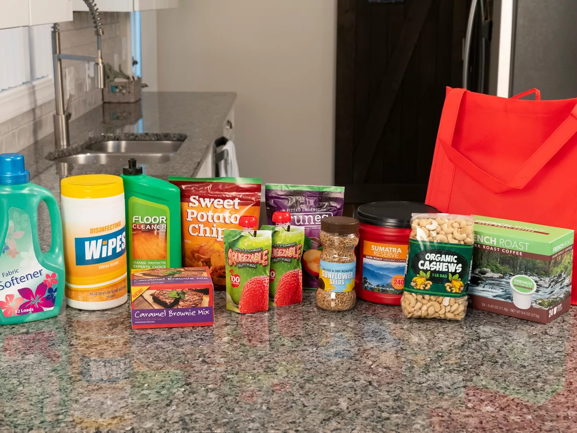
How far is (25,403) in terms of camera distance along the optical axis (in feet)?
2.63

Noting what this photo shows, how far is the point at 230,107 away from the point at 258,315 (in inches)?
107

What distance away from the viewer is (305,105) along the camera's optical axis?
4.69 metres

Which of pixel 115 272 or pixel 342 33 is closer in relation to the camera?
pixel 115 272

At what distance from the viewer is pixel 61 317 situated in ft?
3.41

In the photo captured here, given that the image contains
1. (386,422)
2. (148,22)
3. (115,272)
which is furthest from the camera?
(148,22)

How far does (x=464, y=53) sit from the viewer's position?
315cm

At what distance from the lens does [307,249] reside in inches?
44.7

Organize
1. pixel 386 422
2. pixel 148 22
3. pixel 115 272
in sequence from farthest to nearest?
pixel 148 22, pixel 115 272, pixel 386 422

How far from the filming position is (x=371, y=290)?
1.10m

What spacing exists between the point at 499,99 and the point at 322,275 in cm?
49

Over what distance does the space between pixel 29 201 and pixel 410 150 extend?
407 centimetres

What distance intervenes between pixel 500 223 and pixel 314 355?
40 cm

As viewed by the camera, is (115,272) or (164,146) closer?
(115,272)

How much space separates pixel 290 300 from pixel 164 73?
12.8ft

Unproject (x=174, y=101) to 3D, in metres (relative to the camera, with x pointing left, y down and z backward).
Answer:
(0.66, -0.66, -3.75)

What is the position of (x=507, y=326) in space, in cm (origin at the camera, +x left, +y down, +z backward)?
(-35, 17, -104)

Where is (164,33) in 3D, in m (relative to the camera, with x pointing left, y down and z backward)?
(0.88, -1.30, -4.62)

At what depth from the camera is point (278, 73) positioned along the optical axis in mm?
4656

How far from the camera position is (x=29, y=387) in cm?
84

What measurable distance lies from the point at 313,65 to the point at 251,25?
0.52 metres

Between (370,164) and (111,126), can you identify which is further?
(370,164)

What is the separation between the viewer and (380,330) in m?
1.02
